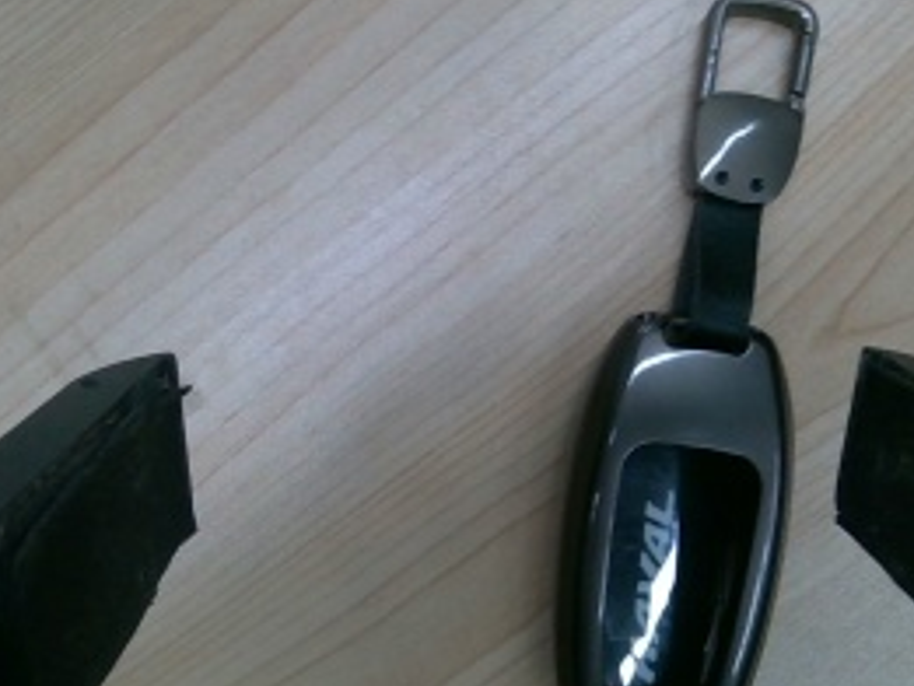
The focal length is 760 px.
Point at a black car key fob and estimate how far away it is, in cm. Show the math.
Position in the image: (674, 533)
Edges: (603, 364), (786, 394)
Span in the image = sqrt((786 - 603)^2 + (394 - 364)^2) = 185 px
True span ≈ 3.3 cm
Distance from the camera = focal length * true span / span in the image = 760 * 3.3 / 185 = 13.6 cm
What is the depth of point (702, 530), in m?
0.14
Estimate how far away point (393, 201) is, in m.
0.16
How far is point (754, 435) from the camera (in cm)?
13.6
